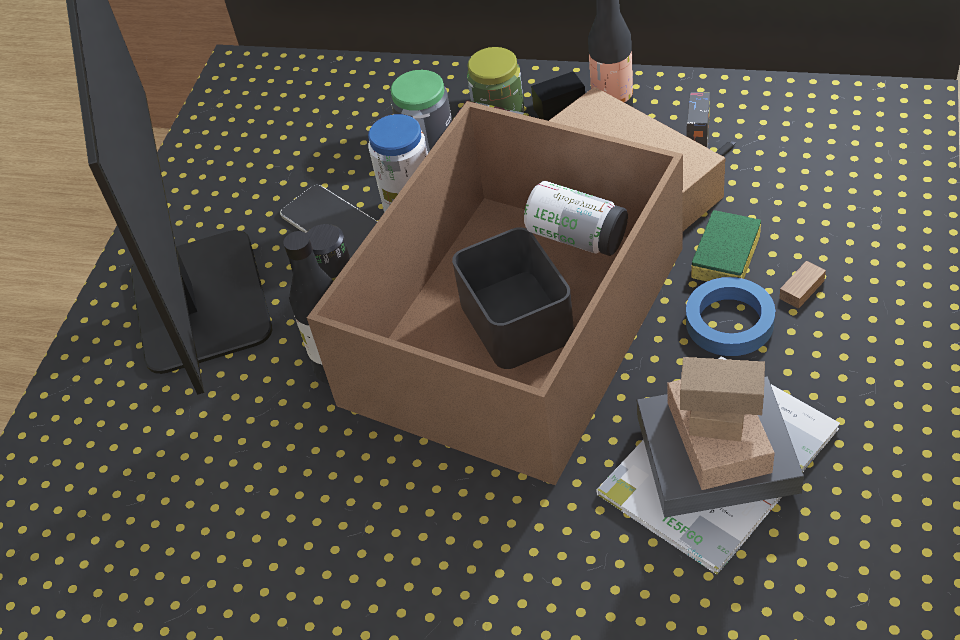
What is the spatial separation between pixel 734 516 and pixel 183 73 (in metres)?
1.931

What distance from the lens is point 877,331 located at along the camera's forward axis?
5.094ft

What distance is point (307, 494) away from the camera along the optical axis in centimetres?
149.4

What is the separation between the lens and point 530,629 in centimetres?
135.0

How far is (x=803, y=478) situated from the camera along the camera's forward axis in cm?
138.1

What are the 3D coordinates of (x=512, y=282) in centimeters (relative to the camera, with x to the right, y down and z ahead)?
(4.3, -4.9, 166.6)

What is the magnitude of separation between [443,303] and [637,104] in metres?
0.463

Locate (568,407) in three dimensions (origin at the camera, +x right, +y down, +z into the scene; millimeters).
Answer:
(99, 98, 1422)

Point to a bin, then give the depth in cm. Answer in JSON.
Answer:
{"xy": [512, 293], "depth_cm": 165.3}

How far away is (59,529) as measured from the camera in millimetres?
1503

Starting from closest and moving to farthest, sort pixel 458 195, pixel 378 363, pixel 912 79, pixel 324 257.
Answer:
pixel 378 363, pixel 324 257, pixel 458 195, pixel 912 79

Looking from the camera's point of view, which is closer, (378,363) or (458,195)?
(378,363)

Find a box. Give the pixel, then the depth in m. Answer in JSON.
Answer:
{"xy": [722, 386], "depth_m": 1.330}

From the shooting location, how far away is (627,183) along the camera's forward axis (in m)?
1.621

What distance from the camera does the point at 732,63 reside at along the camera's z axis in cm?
200.2

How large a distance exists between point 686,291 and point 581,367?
27.2 cm

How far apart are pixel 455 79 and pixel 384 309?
0.519 metres

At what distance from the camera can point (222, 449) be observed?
155.2cm

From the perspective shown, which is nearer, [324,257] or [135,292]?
[324,257]
